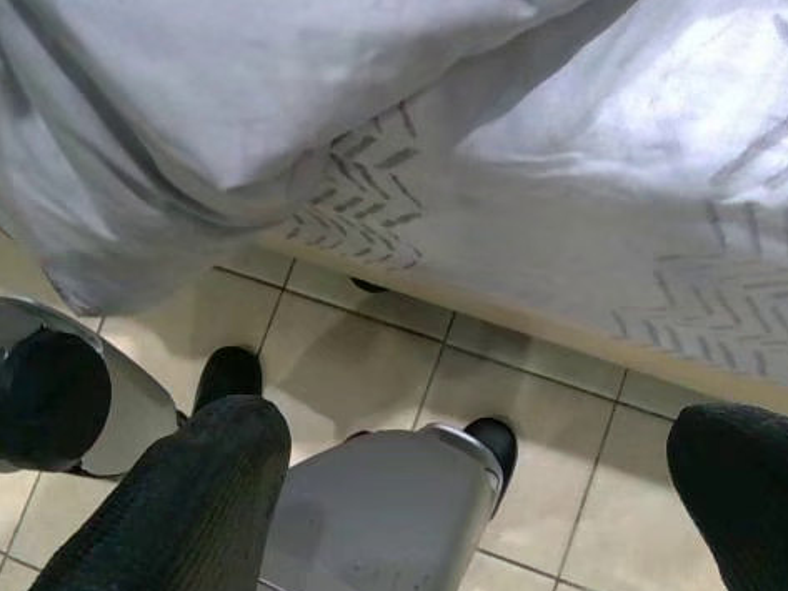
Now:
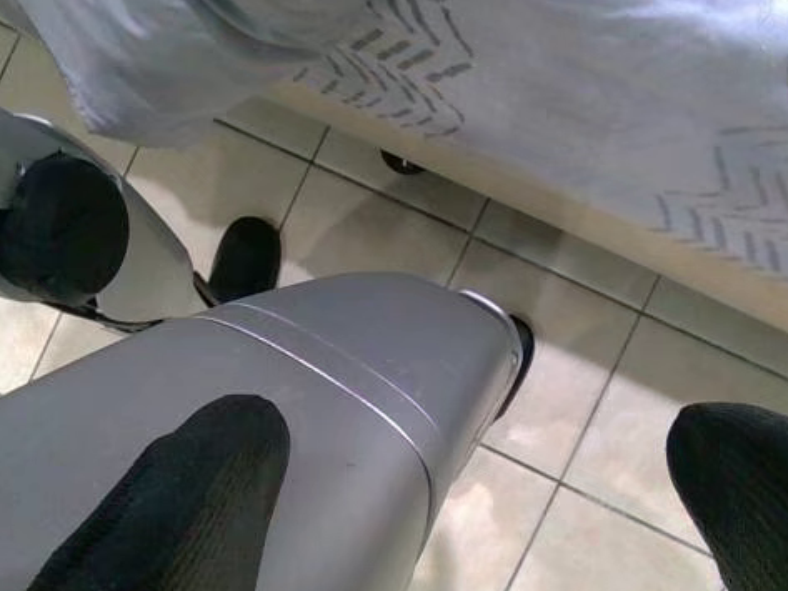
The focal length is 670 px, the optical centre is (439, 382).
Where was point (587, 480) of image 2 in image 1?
[585, 573]
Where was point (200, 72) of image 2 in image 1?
[168, 249]
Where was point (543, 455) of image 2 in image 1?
[538, 553]
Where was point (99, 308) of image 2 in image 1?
[84, 466]
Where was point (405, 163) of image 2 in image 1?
[374, 286]
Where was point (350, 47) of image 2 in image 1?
[309, 202]
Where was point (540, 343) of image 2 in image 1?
[522, 442]
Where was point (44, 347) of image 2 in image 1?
[29, 495]
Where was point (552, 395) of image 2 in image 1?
[540, 492]
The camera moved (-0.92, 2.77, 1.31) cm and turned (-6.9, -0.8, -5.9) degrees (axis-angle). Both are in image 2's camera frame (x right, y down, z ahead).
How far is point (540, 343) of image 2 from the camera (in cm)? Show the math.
Same point in image 1: (522, 442)
Lens distortion: small
Without the rotation = (522, 442) rotated by (6.9, 0.8, 5.9) degrees = (529, 370)
Parallax in y = 370 − 343 = 27 px
Pixels from centre = 370 − 382 = -12 px
Depth = (focal length × move down − pixels from centre × move ahead) / parallax = (670 × 2.77 − (-12) × 1.31) / 27 = (1855.9 − (-15.72)) / 27 = 1871.62 / 27 = 69.3 cm
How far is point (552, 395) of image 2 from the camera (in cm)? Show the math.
Same point in image 1: (540, 492)
Lens distortion: small
Without the rotation = (540, 492) rotated by (6.9, 0.8, 5.9) degrees = (541, 421)
Parallax in y = 421 − 395 = 26 px
Pixels from centre = 421 − 382 = 39 px
Depth = (focal length × move down − pixels from centre × move ahead) / parallax = (670 × 2.77 − 39 × 1.31) / 26 = (1855.9 − 51.09) / 26 = 1804.81 / 26 = 69.4 cm
